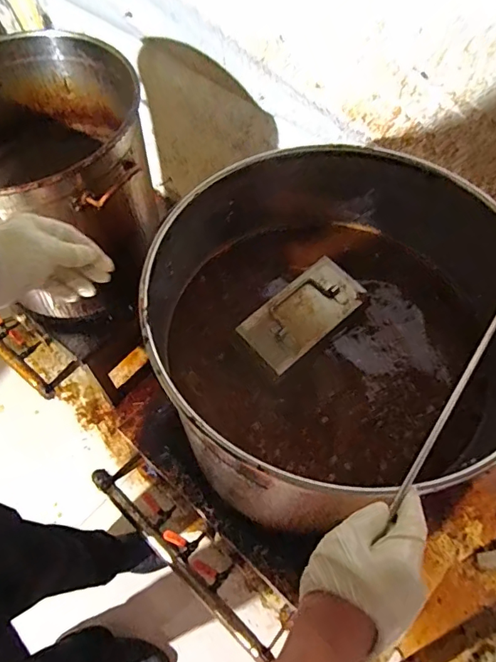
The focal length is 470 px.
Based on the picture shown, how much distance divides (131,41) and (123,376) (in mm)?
1022

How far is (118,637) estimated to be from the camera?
47.04 inches

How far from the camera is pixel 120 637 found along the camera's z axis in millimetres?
1197

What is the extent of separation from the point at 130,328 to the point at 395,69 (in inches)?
30.85

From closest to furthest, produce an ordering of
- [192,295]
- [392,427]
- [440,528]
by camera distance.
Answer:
[392,427], [192,295], [440,528]

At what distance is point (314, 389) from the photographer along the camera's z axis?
2.343ft

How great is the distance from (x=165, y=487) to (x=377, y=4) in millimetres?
1214

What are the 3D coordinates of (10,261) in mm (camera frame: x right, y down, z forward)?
(-231, -67, 442)

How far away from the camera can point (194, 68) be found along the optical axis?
1247mm

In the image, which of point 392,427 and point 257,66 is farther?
point 257,66

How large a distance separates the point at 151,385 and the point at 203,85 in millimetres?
888

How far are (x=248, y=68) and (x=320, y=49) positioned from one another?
0.20 meters

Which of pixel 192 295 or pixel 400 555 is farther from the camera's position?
pixel 192 295

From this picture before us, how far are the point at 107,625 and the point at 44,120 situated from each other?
1.30m

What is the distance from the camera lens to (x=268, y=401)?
703 mm

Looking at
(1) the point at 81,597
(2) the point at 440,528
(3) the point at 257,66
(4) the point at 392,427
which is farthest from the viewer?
(2) the point at 440,528

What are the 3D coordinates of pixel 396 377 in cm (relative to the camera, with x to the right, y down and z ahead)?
(21.9, 6.9, 72.7)

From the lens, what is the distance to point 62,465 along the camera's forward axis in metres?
1.42

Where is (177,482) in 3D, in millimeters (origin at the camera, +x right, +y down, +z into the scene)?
(-156, 334, 1029)

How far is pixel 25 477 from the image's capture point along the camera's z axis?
1412 mm

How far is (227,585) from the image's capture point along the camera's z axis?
1.26m

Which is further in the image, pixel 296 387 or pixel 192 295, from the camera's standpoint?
pixel 192 295

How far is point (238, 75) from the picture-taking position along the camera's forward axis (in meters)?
1.13
